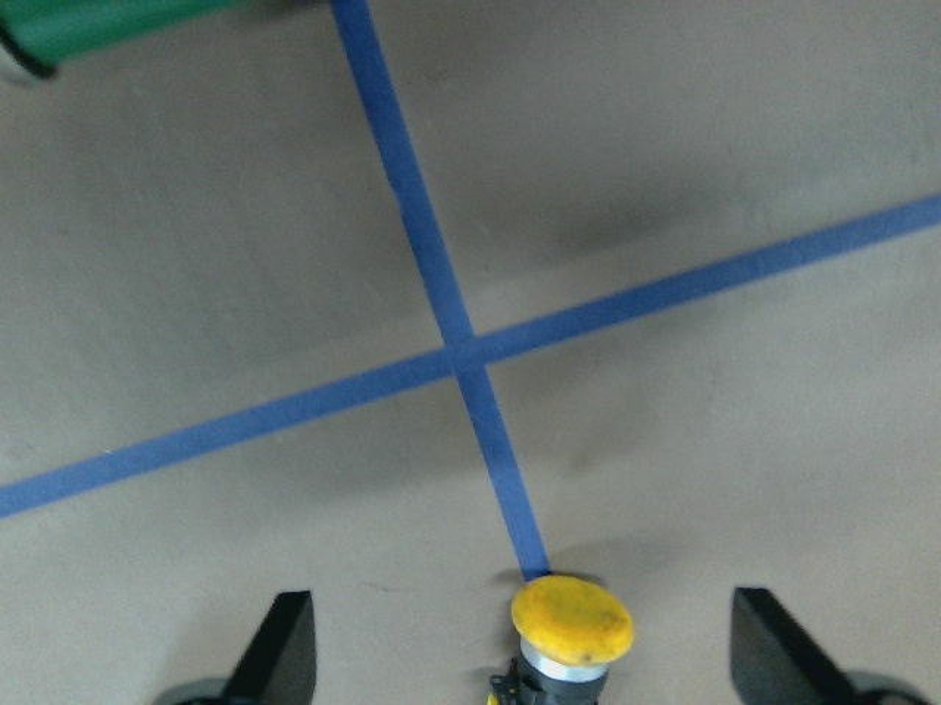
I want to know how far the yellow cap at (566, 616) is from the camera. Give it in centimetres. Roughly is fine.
approximately 20 cm
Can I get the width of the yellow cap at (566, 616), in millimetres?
approximately 26 mm
